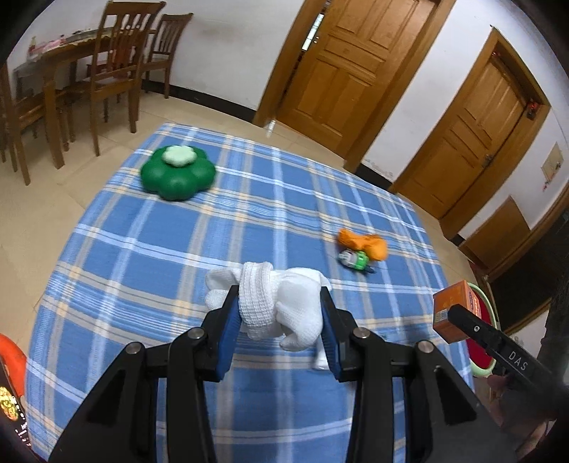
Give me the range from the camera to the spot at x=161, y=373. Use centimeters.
5.9 centimeters.
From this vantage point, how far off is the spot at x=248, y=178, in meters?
0.297 meters, roughly.
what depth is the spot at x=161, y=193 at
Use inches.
That's 8.4 inches.
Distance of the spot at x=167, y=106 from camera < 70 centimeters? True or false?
False
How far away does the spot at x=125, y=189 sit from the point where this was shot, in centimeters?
About 20.7 centimeters from the camera.
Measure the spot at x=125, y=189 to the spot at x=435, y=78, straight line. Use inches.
roughly 75.0 inches
